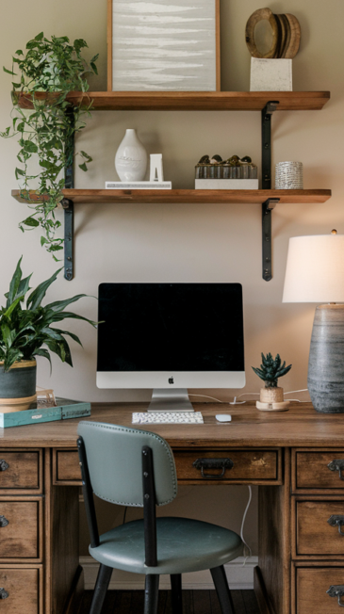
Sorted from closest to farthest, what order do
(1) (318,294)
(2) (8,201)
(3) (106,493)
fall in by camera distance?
(3) (106,493), (1) (318,294), (2) (8,201)

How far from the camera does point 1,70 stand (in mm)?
2481

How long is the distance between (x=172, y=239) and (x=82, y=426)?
1.06m

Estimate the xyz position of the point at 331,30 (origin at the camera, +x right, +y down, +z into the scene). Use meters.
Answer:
(0.65, -1.13, 2.48)

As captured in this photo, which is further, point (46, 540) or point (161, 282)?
point (161, 282)

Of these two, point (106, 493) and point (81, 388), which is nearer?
point (106, 493)

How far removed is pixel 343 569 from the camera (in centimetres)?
184

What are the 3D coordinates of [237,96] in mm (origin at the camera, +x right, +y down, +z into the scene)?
(249, -795, 2282)

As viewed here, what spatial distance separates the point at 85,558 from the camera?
98.5 inches

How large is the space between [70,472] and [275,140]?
154 cm

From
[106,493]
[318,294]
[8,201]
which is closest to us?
[106,493]

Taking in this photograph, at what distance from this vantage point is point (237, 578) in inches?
98.2

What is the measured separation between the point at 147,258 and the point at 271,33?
1.04m

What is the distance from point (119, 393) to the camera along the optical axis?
2.50 meters

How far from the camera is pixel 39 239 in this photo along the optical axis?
8.17 ft

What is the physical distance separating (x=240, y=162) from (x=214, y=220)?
0.26 m

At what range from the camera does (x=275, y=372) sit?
2.22 meters

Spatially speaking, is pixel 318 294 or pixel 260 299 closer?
pixel 318 294

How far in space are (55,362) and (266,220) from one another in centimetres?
105

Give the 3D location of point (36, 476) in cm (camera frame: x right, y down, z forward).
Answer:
(-42, 52, 185)

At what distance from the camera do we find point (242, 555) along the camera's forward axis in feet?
8.22

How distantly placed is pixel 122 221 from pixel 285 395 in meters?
0.98

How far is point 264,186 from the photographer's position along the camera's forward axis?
249 cm
